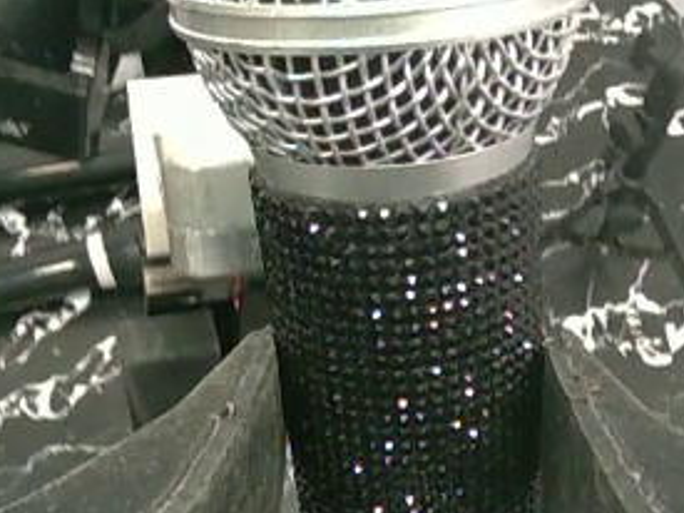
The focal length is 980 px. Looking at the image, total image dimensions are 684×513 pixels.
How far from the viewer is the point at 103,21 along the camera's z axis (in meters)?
0.265

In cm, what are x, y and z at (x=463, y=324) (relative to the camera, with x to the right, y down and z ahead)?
(1.5, 0.8, 12.1)

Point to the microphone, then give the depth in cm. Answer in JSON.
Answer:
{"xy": [376, 118], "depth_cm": 10.8}

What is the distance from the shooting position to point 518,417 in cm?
13.0

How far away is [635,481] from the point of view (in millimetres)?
87

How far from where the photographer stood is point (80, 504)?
0.282 feet

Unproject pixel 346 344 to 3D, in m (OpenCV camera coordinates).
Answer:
(0.001, 0.011, 0.124)

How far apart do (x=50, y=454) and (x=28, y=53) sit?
0.389 meters

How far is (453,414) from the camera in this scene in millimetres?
125

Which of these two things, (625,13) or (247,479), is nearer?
(247,479)

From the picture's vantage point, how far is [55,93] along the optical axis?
0.275 meters

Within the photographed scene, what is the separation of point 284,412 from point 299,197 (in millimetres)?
32

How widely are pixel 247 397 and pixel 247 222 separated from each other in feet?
0.211

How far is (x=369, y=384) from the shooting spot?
0.408 feet

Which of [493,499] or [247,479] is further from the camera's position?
[493,499]

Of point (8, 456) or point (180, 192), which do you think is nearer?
point (180, 192)

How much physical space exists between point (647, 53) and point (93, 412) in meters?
0.394

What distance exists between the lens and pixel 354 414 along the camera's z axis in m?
0.127
